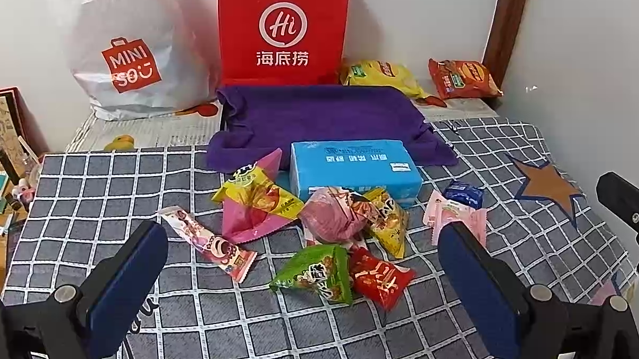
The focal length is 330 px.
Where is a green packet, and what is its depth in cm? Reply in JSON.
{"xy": [316, 268], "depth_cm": 27.5}
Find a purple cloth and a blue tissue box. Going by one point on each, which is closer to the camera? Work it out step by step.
Purple cloth: pixel (263, 118), depth ≈ 56.9 cm
Blue tissue box: pixel (357, 165), depth ≈ 38.9 cm
Comparison: 38.9 < 56.9
Closer: blue tissue box
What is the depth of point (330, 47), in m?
0.584
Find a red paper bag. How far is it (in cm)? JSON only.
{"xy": [281, 8], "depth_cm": 53.2}
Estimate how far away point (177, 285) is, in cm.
28.8
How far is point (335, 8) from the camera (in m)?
0.542
